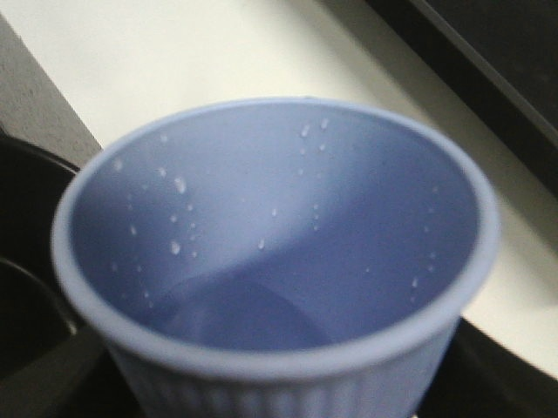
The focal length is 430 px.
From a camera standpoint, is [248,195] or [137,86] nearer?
[248,195]

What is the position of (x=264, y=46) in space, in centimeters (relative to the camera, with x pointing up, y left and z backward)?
(13.8, 1.6, -38.7)

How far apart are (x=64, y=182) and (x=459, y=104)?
0.285 m

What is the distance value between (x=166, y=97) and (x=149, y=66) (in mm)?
38

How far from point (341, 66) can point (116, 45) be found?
0.247 m

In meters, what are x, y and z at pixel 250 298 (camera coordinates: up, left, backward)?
(-0.029, 0.009, -0.126)

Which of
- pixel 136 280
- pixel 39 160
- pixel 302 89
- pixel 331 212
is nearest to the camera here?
pixel 136 280

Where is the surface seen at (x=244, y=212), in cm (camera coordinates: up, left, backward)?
(-0.4, 1.2, -13.3)

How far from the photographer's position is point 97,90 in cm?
46.6

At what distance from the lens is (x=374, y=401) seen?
0.068 m

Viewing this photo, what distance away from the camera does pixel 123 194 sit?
0.327ft

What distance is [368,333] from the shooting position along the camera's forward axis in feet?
0.291

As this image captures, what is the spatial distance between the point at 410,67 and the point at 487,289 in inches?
7.40

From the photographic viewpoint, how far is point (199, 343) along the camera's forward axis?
96 millimetres

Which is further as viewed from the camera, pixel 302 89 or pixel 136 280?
pixel 302 89

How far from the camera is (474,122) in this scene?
0.333 meters

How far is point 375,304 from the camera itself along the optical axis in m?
0.114

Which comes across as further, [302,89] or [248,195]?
[302,89]

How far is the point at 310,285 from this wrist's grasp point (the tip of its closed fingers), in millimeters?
17

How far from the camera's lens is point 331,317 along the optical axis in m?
0.127

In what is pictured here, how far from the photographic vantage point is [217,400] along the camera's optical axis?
0.061 metres

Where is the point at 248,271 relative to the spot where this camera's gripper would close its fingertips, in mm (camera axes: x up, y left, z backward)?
(10, 11, -11)

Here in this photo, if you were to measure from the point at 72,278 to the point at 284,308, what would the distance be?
0.254 feet

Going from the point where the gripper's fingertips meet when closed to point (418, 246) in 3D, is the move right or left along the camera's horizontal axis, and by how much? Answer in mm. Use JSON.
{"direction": "right", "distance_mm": 32}

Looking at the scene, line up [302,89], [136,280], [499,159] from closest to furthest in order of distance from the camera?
[136,280]
[499,159]
[302,89]

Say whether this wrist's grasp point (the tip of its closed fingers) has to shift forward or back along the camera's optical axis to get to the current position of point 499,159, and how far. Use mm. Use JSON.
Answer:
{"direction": "forward", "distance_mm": 211}

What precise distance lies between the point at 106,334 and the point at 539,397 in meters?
0.063
